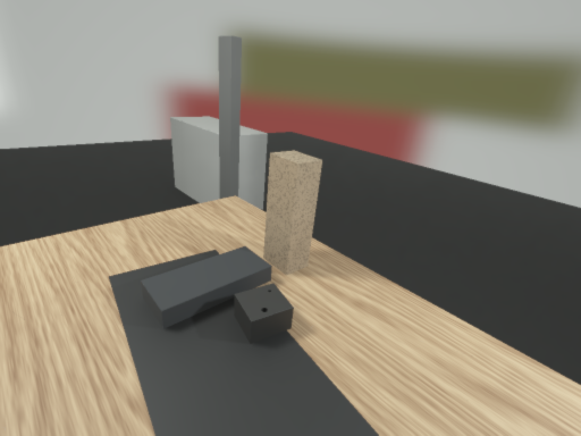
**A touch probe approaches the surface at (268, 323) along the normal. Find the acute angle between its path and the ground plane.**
~1°.

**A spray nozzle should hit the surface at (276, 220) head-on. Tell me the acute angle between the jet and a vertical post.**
~90°.

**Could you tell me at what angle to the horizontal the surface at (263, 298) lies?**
~1°.

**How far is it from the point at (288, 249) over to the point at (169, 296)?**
~21.7 cm.

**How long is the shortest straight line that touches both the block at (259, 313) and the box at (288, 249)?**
~8.5 cm.

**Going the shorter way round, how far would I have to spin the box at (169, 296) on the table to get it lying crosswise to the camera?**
~42°.

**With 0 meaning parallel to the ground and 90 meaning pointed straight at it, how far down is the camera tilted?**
~25°.

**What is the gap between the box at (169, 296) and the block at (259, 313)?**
~3.5 cm.

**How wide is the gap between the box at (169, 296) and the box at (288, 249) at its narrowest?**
~3.6 cm.

